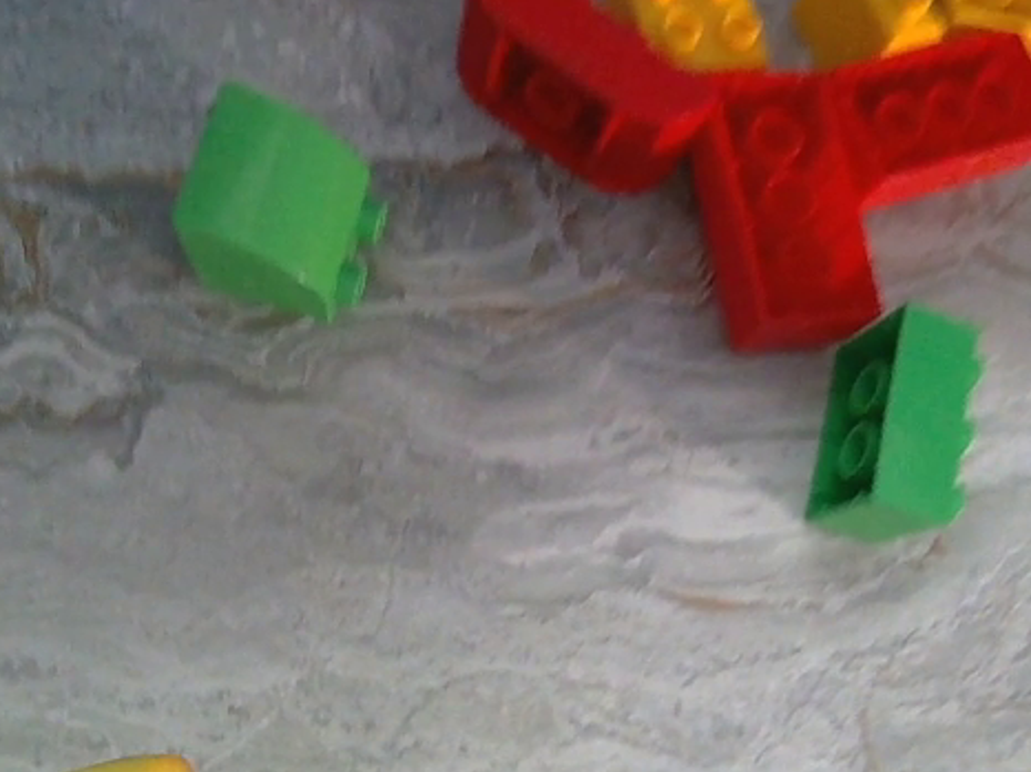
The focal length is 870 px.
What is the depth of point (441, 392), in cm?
19.6
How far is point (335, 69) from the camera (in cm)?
20.6
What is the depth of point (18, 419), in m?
0.173
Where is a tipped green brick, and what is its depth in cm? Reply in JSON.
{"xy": [279, 197], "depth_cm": 16.8}
